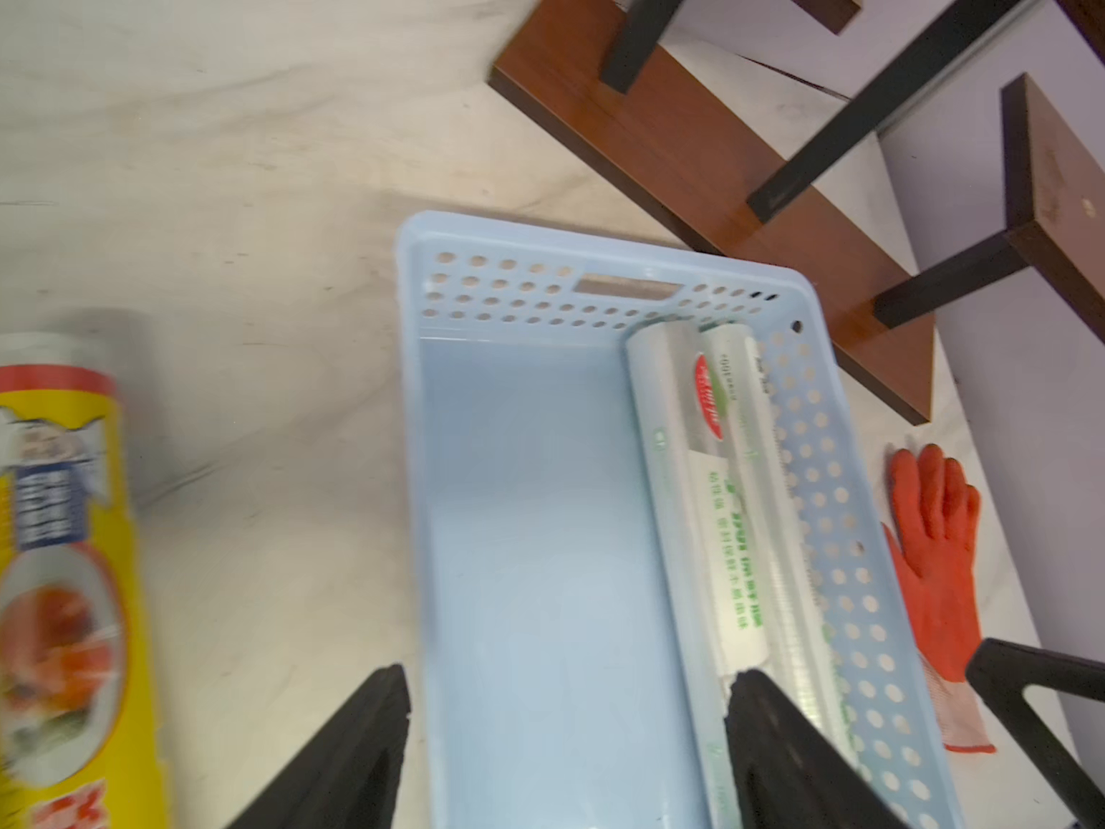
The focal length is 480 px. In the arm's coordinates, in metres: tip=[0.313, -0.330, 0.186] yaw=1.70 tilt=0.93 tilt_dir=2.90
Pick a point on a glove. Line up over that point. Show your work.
Glove: pixel (934, 558)
Where the gripper would land: (428, 656)
Gap right in the picture: about 0.409 m
Gap up in the picture: about 0.063 m
Picture right, in the arm's axes = (cos(yaw), sin(yaw)) = (cos(1.70), sin(1.70)) = (-0.129, 0.992)
Picture up, in the arm's axes = (-sin(yaw), cos(yaw)) = (-0.992, -0.129)
Move = gap right * picture right + gap up * picture up = 0.409 * (-0.129, 0.992) + 0.063 * (-0.992, -0.129) = (-0.115, 0.398) m
Target = tip + move = (0.313, -0.330) + (-0.115, 0.398) = (0.198, 0.068) m
Distance to move = sqrt((-0.115)^2 + 0.398^2) = 0.414 m
Lined up before the move (within 0.02 m)? 0.414 >= 0.02, so no
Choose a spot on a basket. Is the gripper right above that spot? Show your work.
Basket: pixel (568, 297)
Where the gripper would land: (428, 656)
Gap right in the picture: about 0.044 m
Gap up in the picture: about 0.165 m
Picture right, in the arm's axes = (cos(yaw), sin(yaw)) = (cos(1.70), sin(1.70)) = (-0.129, 0.992)
Picture up, in the arm's axes = (-sin(yaw), cos(yaw)) = (-0.992, -0.129)
Move = gap right * picture right + gap up * picture up = 0.044 * (-0.129, 0.992) + 0.165 * (-0.992, -0.129) = (-0.169, 0.022) m
Target = tip + move = (0.313, -0.330) + (-0.169, 0.022) = (0.144, -0.308) m
Distance to move = sqrt((-0.169)^2 + 0.022^2) = 0.170 m
Lined up (within 0.02 m)? 0.170 >= 0.02, so no
